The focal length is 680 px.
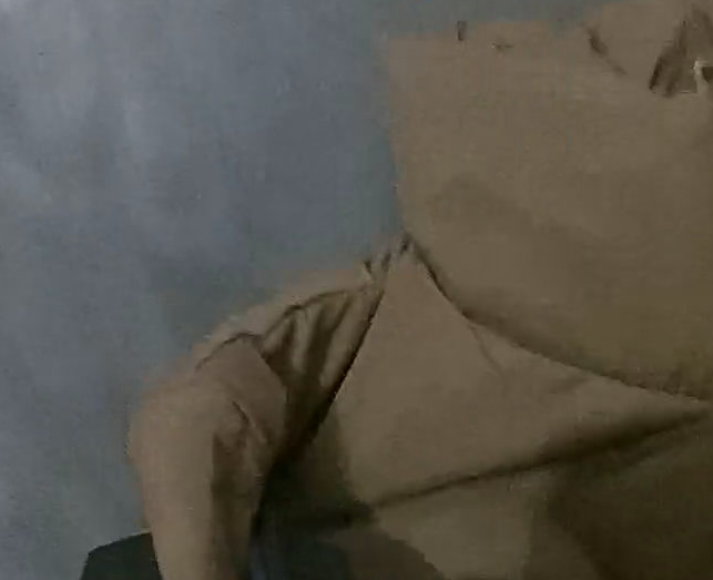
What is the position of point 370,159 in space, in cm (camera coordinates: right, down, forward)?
(0.9, -7.1, 37.5)

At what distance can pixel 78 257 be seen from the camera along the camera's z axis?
1.044 feet

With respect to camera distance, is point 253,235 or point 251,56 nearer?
point 253,235

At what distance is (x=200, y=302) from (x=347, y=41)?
0.23 metres

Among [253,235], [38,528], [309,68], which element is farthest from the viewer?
[309,68]

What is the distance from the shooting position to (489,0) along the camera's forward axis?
492 millimetres

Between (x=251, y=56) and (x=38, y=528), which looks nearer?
(x=38, y=528)

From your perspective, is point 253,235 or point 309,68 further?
point 309,68

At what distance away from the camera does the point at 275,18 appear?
1.509 ft

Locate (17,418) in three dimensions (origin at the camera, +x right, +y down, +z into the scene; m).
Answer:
(-0.140, 0.054, 0.259)

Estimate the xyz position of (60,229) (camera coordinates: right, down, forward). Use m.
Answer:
(-0.150, -0.033, 0.329)

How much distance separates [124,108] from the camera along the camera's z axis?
39.3 cm

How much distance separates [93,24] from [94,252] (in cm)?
22.6

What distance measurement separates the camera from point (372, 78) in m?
0.42

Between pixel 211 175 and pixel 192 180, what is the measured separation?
0.41 inches

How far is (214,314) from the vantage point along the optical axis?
0.30 metres

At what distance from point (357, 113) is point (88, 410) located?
23.2 centimetres

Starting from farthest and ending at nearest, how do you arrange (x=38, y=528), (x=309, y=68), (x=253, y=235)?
(x=309, y=68)
(x=253, y=235)
(x=38, y=528)

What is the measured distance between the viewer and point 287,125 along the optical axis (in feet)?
1.27

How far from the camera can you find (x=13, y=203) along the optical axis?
0.34 m

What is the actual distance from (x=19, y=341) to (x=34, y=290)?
0.03 meters

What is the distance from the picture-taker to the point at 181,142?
37.5 centimetres

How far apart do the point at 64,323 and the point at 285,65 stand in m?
0.22
